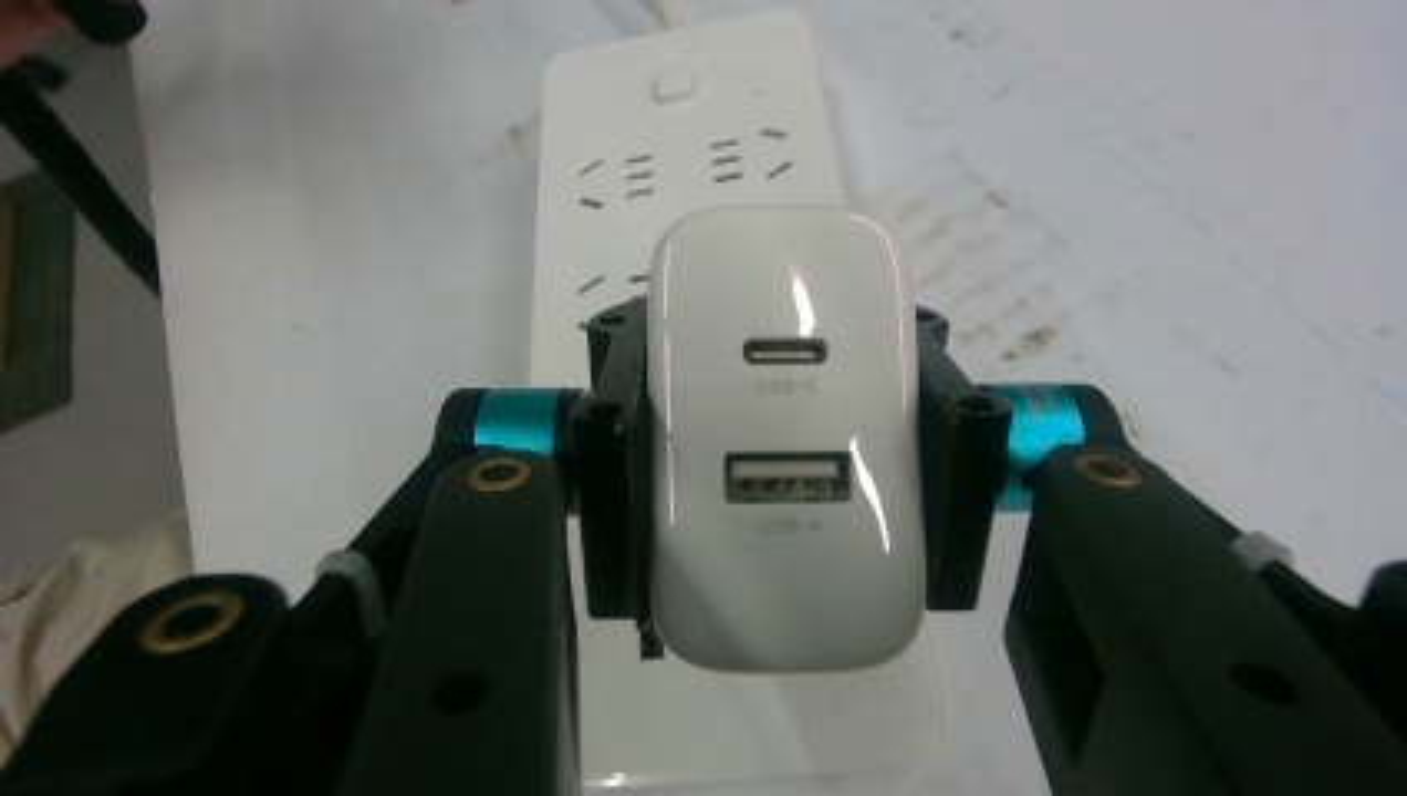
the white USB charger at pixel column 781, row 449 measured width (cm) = 3
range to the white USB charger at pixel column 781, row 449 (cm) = 9
